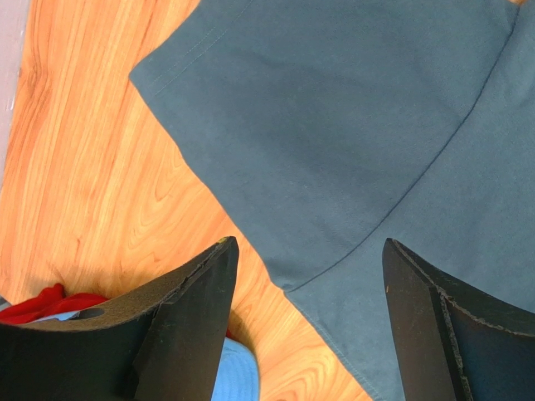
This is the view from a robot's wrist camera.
Q: Do I correct left or right to get aligned with the cloth seen at <50, 304>? Use a full sentence.
A: Relative to the gripper, the cloth seen at <50, 304> is on the left.
Q: Distance from the end of the fingers to the blue hat seen at <231, 379>, please. Use a full sentence.
A: The gap between the jaw tips and the blue hat seen at <231, 379> is about 23.1 centimetres.
Q: If the gripper moves 2.6 centimetres in the direction it points, is it still short of the cloth seen at <50, 304>, or not? (yes/no)
A: Yes.
